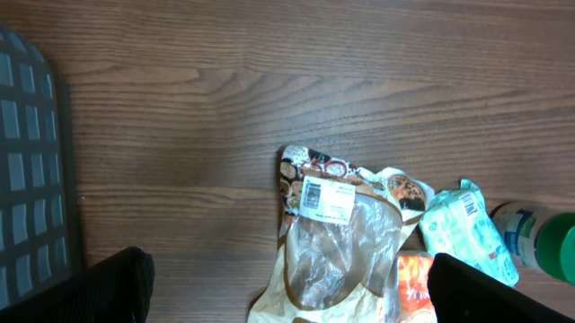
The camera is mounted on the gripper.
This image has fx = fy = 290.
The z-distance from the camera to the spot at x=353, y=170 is 10.8 in.
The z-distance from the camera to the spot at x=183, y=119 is 11.9 in.
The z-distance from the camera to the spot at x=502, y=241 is 12.2 in.
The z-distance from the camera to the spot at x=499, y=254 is 12.0 in.
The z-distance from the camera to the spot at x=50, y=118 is 9.7 in.
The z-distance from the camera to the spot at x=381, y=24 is 12.5 in.
